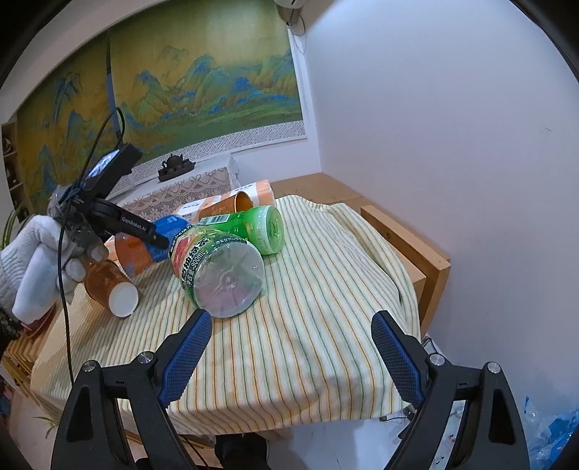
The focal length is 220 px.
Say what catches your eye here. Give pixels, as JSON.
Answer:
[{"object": "large clear bottle", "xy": [221, 275]}]

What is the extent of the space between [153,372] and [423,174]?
0.915m

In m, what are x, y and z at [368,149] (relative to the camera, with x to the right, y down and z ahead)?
(0.409, -0.526, 1.031)

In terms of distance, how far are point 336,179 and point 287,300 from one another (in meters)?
1.509

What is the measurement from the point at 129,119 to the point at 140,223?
5.919ft

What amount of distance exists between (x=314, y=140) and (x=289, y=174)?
0.368 meters

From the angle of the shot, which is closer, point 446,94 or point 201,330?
point 201,330

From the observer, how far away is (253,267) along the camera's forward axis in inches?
8.81

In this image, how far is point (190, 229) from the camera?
246 mm

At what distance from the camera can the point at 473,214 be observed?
0.516 metres

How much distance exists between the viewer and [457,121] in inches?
17.58

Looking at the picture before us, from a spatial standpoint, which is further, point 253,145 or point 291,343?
point 253,145

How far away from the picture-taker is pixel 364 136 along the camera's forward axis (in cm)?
102.6

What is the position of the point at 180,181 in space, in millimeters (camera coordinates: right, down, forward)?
(-550, -348, 986)

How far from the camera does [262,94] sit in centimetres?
141.8

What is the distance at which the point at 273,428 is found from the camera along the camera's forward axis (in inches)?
6.71

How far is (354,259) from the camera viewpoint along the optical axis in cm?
28.8

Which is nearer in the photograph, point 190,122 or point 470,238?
point 470,238
